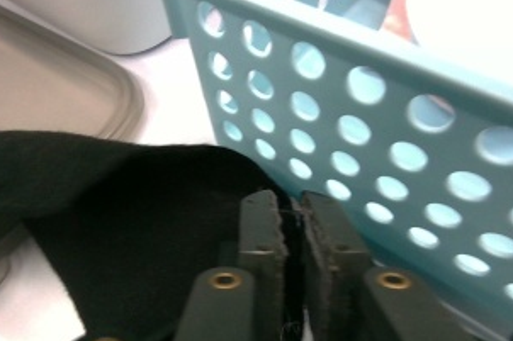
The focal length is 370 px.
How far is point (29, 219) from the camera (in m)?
0.13
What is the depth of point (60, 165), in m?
0.12
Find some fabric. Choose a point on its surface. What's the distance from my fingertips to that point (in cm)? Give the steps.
Where the fingertips would meet: pixel (282, 220), depth ≈ 11.2 cm
Fabric: pixel (126, 207), depth ≈ 13.5 cm
Ahead = object depth - fingertip depth = 13.5 - 11.2 = 2.3 cm
Right of the fingertips ≈ -5.5 cm
Down from the fingertips ≈ -0.3 cm
Total distance = sqrt(ahead^2 + right^2 + down^2) = sqrt(2.3^2 + (-5.5)^2 + (-0.3)^2) = 6.0 cm
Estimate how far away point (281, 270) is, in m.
0.08
